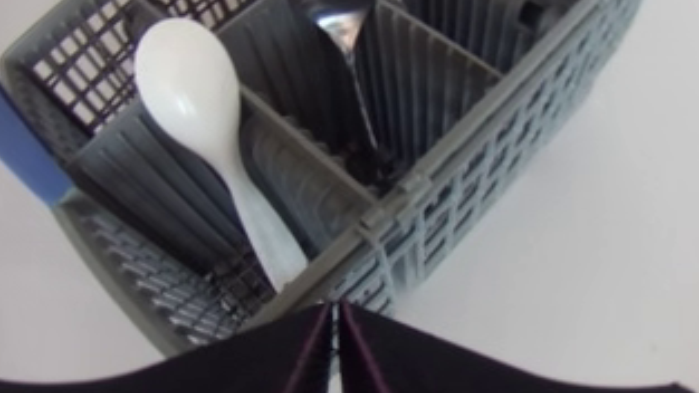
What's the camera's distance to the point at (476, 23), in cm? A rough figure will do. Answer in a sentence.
Measured from the camera, the point at (476, 23) is 19 centimetres away.
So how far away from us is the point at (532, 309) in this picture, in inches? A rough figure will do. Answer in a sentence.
The point at (532, 309) is at a depth of 8 inches.
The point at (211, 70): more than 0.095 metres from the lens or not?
yes
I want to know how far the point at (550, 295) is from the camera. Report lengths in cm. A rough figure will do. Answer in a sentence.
From the lens, the point at (550, 295) is about 21 centimetres away.
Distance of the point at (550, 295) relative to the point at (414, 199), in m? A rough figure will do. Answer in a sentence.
Taking depth into account, the point at (414, 199) and the point at (550, 295) are 0.13 metres apart.
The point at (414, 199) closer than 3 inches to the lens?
no
